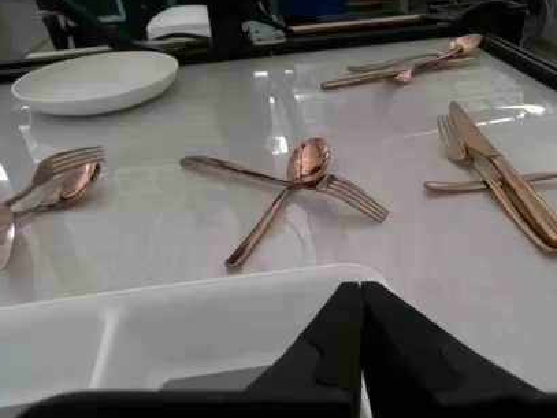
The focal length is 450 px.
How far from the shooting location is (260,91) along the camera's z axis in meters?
0.561

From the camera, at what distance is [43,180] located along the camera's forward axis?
15.69 inches

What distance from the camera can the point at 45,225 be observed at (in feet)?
1.171

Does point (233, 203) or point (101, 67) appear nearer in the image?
point (233, 203)

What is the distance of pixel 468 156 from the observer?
378 millimetres

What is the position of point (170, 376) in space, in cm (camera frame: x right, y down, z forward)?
(-5.3, 8.4, 22.4)

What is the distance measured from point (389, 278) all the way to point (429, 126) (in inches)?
9.00

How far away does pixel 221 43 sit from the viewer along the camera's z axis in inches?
26.48

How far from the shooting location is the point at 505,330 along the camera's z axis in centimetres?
22.7

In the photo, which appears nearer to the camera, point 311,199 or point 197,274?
point 197,274

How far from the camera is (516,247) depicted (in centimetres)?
28.1

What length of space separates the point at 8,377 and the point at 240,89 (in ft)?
1.406

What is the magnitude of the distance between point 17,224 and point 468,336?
34.0cm

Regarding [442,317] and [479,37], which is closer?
[442,317]

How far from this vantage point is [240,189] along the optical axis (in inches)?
14.66

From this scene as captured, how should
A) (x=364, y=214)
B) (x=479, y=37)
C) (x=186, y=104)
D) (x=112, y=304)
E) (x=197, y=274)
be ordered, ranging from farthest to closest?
(x=479, y=37) > (x=186, y=104) > (x=364, y=214) > (x=197, y=274) > (x=112, y=304)

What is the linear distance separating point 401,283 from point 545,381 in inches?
3.65

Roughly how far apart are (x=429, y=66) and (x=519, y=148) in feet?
0.787

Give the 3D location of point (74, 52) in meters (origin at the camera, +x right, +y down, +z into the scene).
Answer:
(-0.325, -0.251, 0.742)

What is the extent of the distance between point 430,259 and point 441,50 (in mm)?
467

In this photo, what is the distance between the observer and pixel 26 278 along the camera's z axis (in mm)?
305

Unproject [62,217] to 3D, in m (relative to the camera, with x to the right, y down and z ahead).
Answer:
(-0.170, 0.007, 0.364)

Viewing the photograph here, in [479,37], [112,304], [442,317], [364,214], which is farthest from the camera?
[479,37]
